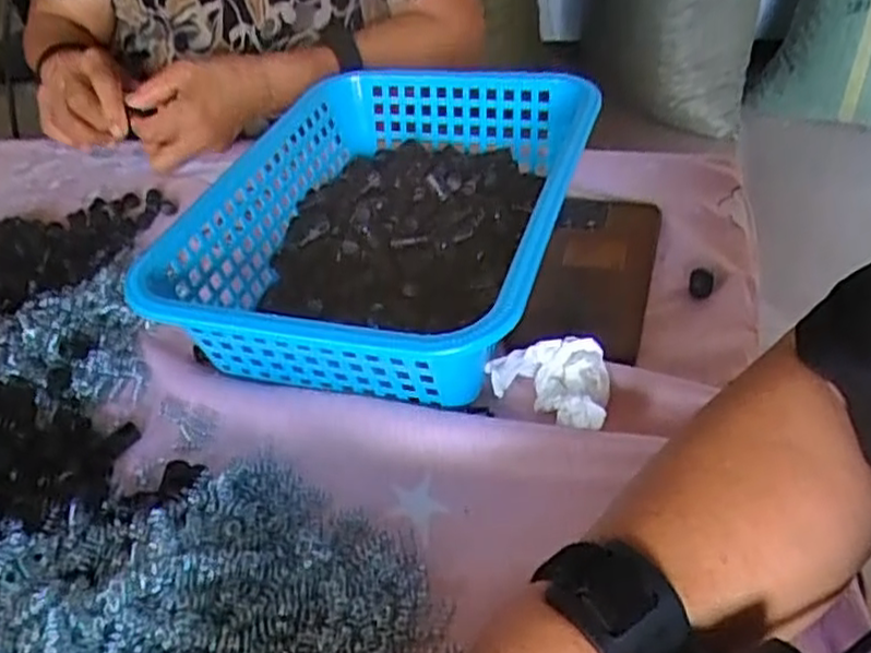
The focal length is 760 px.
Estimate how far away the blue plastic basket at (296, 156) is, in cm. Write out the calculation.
Edge pixels: (131, 269), (541, 266)
Real span ≈ 26.5 cm
Span in the image = √((541 - 131)² + (269 - 266)²) = 410 px
Distance from the camera = focal length × real span / span in the image = 760 × 26.5 / 410 = 49.1 cm
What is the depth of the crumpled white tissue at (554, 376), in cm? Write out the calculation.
Edge pixels: (490, 383), (610, 383)
Real span ≈ 6.3 cm
Span in the image = 610 - 490 = 120 px
Distance from the camera = focal length × real span / span in the image = 760 × 6.3 / 120 = 39.9 cm
